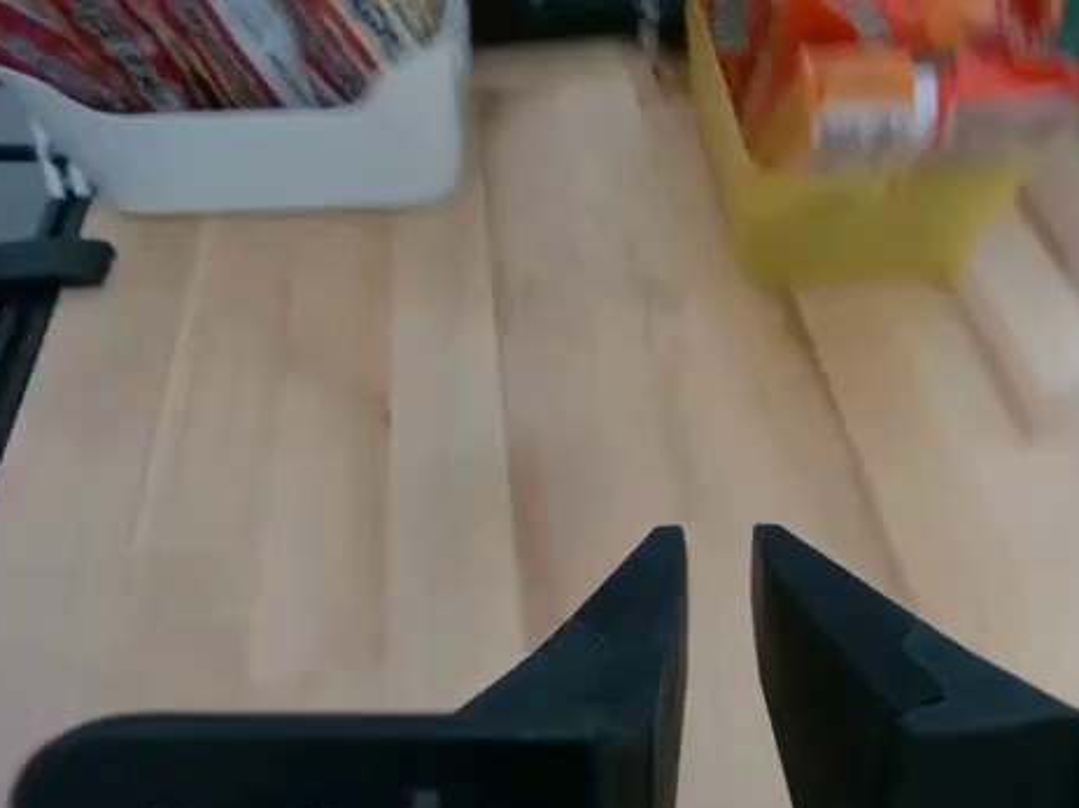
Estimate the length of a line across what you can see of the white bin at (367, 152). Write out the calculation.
Physical size ≈ 18.1 cm
Opposite edges: (69, 154), (464, 98)
Size in the image = √((464 − 69)² + (154 − 98)²) = 399 px
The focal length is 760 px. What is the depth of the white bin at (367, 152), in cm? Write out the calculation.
Distance = focal length × physical size / size in the image = 760 × 18.1 / 399 = 34.5 cm
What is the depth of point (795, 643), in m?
0.081
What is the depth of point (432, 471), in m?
0.295
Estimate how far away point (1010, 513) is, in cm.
29.1
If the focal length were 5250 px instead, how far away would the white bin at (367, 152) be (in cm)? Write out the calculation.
Distance = focal length × physical size / size in the image = 5250 × 18.1 / 399 = 238.2 cm
